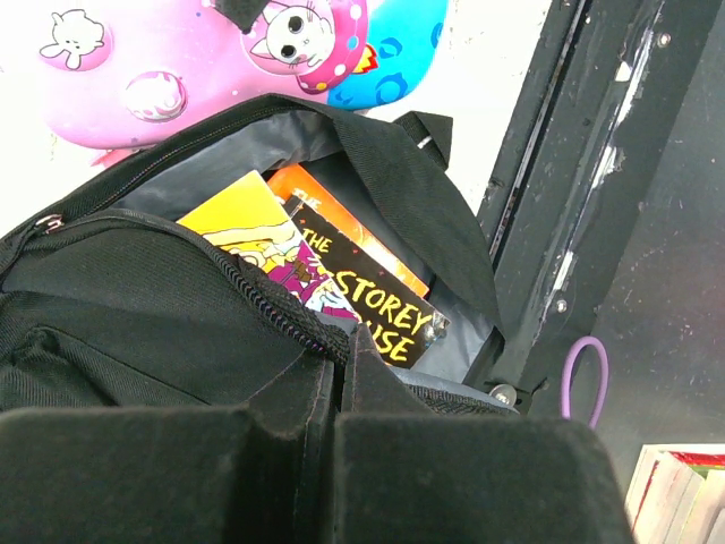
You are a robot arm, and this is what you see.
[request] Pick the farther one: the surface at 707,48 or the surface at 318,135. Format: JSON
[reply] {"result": "surface at 707,48"}
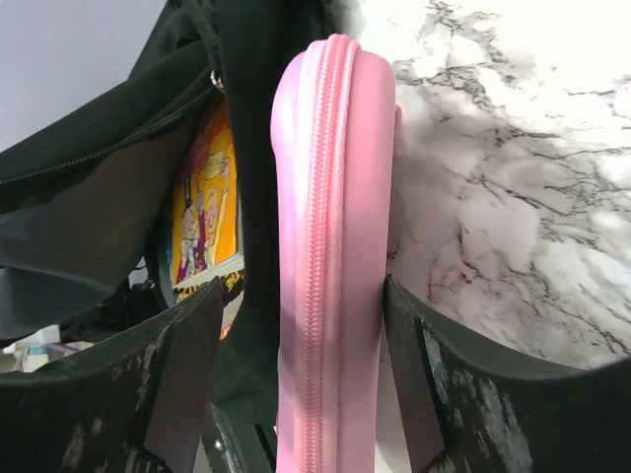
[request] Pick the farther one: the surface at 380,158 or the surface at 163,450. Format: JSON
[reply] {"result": "surface at 380,158"}
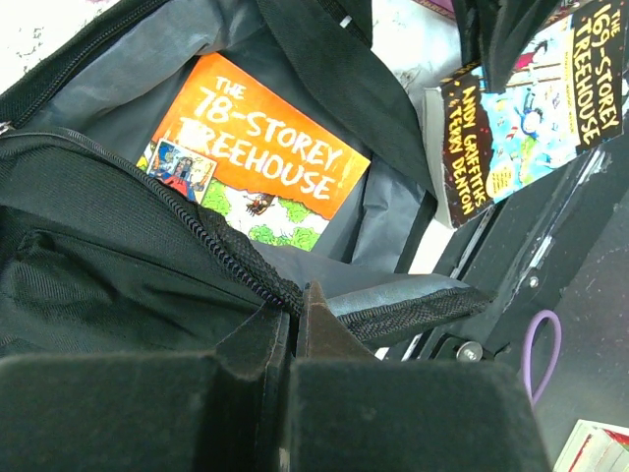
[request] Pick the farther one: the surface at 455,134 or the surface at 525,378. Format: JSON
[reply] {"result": "surface at 525,378"}
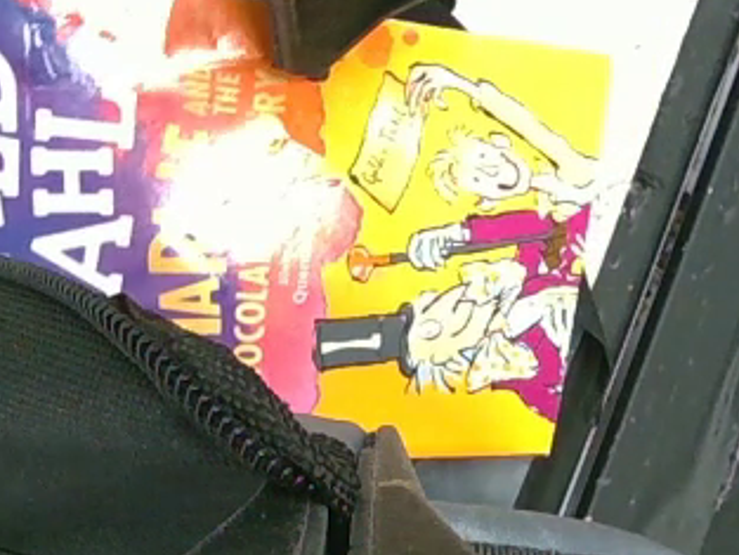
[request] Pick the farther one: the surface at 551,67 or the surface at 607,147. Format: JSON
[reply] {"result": "surface at 607,147"}
